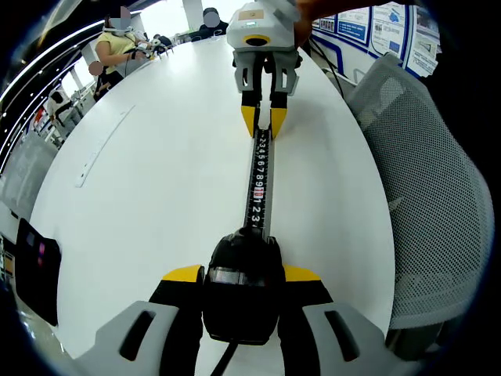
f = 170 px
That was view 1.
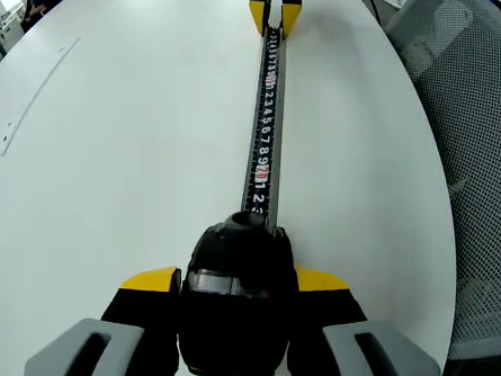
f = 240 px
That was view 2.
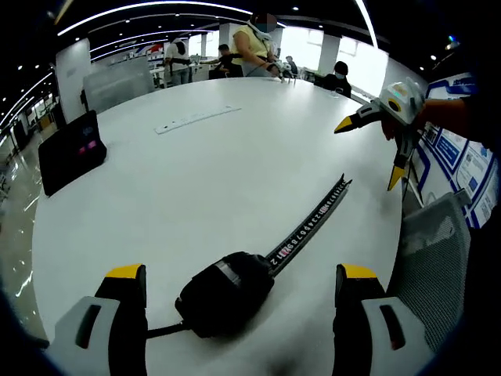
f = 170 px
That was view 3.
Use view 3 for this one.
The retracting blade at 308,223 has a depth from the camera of 224 mm.
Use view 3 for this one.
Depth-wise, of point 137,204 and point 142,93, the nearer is point 137,204.
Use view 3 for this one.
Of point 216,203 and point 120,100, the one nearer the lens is point 216,203.
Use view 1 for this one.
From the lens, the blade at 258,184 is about 197 mm away.
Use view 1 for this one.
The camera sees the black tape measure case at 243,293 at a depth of 77 mm.
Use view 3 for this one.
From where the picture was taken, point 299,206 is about 261 mm away.
